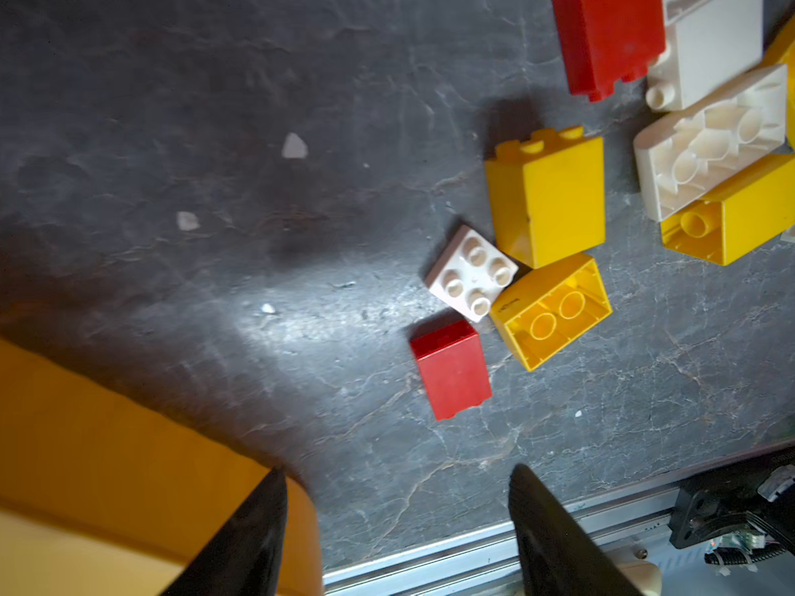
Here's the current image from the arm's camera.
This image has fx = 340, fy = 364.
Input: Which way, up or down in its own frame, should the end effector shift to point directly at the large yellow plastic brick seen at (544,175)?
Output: up
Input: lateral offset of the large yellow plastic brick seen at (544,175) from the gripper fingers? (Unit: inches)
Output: 2.1 inches to the right
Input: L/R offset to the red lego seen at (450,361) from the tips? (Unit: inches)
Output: 1.0 inches to the right
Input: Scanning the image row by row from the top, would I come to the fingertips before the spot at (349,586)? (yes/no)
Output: yes
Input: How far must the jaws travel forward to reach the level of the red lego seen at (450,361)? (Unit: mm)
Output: 68 millimeters
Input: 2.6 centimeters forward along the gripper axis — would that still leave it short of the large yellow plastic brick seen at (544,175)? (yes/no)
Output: yes
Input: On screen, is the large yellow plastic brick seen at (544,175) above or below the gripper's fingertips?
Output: above
